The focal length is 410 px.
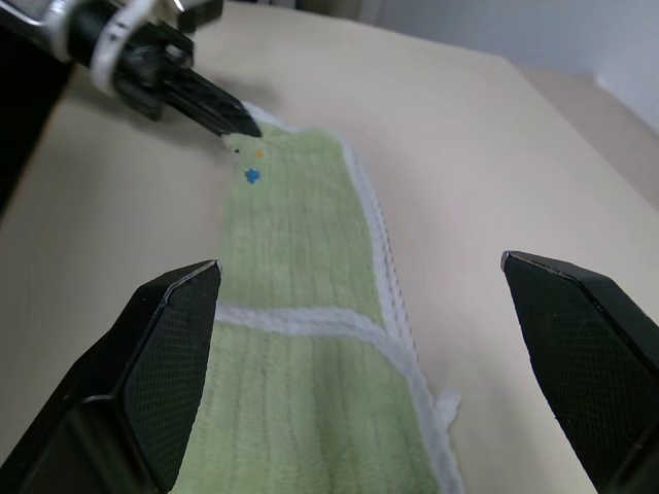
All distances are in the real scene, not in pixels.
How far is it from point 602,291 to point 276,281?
18.2 centimetres

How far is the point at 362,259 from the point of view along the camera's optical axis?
0.262 meters

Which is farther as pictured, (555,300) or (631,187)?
(631,187)

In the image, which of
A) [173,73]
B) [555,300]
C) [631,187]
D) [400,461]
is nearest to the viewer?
[555,300]

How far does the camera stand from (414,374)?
21.2cm

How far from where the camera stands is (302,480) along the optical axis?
166mm

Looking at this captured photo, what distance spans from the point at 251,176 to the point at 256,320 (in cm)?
12.2

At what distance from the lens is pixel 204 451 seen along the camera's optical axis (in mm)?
171

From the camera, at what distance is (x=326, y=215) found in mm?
286

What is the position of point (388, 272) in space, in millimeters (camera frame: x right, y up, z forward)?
(41, -17, 263)

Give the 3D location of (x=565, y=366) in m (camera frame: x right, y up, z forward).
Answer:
(0.046, -0.023, 0.076)

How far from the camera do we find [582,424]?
0.235ft

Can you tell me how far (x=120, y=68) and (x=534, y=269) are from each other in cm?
28.8

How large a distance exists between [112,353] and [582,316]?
0.259ft

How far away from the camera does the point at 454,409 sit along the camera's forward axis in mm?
205

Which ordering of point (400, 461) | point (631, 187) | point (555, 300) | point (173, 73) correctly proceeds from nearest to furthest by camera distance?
point (555, 300) → point (400, 461) → point (173, 73) → point (631, 187)

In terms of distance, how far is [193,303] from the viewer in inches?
3.22

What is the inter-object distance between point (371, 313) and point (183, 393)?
0.164 metres

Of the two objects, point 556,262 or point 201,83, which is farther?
point 201,83

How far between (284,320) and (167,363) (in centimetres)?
15.0

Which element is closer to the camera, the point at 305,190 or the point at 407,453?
the point at 407,453

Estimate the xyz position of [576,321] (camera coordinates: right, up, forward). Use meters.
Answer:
(0.046, -0.014, 0.073)

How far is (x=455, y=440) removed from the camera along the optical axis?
7.59 inches
